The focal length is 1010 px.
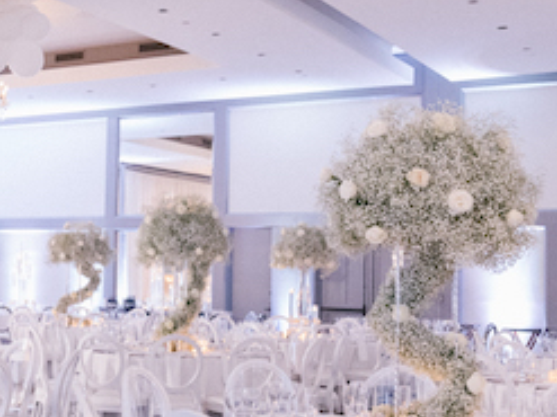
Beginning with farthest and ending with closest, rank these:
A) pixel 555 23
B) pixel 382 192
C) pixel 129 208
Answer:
1. pixel 129 208
2. pixel 555 23
3. pixel 382 192

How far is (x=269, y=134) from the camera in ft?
55.1

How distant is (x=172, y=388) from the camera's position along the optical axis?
804 centimetres

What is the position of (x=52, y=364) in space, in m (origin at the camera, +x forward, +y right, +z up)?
(10.83, -2.46, -1.70)

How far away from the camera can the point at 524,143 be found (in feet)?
49.9

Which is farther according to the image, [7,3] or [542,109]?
[542,109]

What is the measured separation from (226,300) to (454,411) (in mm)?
12905

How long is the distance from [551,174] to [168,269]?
6989 mm

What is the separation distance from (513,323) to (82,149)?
7.75 meters

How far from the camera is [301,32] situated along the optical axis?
12.2m

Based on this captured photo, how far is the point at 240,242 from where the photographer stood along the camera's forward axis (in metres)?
17.1

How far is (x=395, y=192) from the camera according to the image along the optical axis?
432 cm

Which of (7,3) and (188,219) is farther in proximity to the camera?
(188,219)

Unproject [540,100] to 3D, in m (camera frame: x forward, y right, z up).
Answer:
(15.38, 3.67, 1.54)

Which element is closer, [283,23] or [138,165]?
[283,23]

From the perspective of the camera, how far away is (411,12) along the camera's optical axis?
1136 cm

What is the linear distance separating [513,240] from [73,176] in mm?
14203

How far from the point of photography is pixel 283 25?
466 inches

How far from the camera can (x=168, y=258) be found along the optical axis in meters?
10.1

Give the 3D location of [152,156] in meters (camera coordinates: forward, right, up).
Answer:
(19.00, -2.38, 0.98)

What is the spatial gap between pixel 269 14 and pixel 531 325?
268 inches

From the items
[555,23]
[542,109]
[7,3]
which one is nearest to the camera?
[7,3]

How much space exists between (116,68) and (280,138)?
3064 mm
